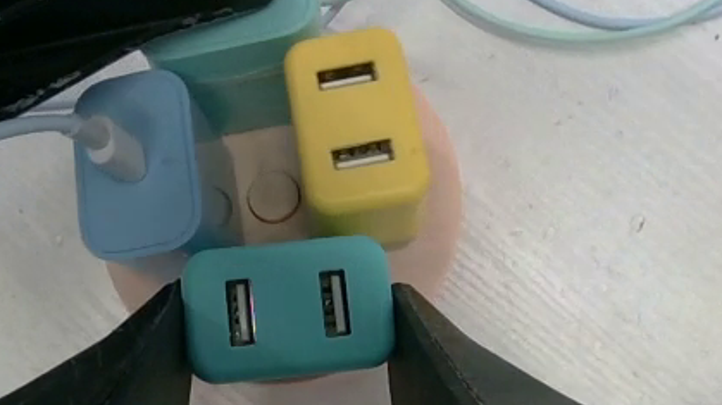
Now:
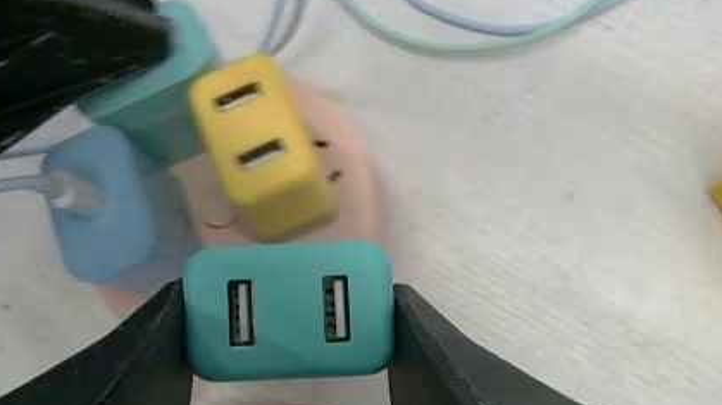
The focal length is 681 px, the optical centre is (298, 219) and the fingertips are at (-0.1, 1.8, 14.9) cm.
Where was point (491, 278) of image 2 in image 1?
[536, 305]
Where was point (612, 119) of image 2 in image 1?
[702, 144]
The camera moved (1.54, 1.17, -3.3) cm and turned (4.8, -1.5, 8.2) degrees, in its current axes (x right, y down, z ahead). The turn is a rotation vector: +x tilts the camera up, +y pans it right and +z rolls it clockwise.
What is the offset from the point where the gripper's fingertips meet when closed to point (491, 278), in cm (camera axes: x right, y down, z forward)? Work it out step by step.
In image 1: (536, 305)
Lens distortion: small
Corrected for the turn = (536, 305) rotated by (-4.8, 1.5, -8.2) degrees = (573, 328)
Parallax in x = 573 − 491 = 82 px
Pixels from centre = 573 − 298 = 275 px
Depth = (focal length × move right − pixels from centre × move ahead) ÷ parallax = (681 × 1.54 − 275 × (-3.3)) ÷ 82 = (1048.74 − (-907.5)) ÷ 82 = 1956.24 ÷ 82 = 23.9 cm
Right of the camera = (x − centre x) × depth ÷ focal length = (491 − 298) × 23.9 ÷ 681 = 6.8 cm
Down from the camera = (y − centre y) × depth ÷ focal length = (278 − 219) × 23.9 ÷ 681 = 2.1 cm
From the fingertips = (right, down, depth) − fingertips = (6.8, 2.1, 23.9) − (-0.1, 1.8, 14.9) = (6.9, 0.3, 9.0) cm
If I closed now, would that point be between the fingertips? no
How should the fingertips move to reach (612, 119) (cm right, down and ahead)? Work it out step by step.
In image 1: (702, 144)
Lens distortion: small
Corrected for the turn = (702, 144) rotated by (-4.8, 1.5, -8.2) degrees = (712, 142)
Parallax in x = 712 − 612 = 100 px
Pixels from centre = 712 − 298 = 414 px
Depth = (focal length × move right − pixels from centre × move ahead) ÷ parallax = (681 × 1.54 − 414 × (-3.3)) ÷ 100 = (1048.74 − (-1366.2)) ÷ 100 = 2414.94 ÷ 100 = 24.1 cm
Right of the camera = (x − centre x) × depth ÷ focal length = (612 − 298) × 24.1 ÷ 681 = 11.1 cm
Down from the camera = (y − centre y) × depth ÷ focal length = (119 − 219) × 24.1 ÷ 681 = -3.5 cm
From the fingertips = (right, down, depth) − fingertips = (11.1, -3.5, 24.1) − (-0.1, 1.8, 14.9) = (11.2, -5.3, 9.2) cm
If I closed now, would that point be between the fingertips? no
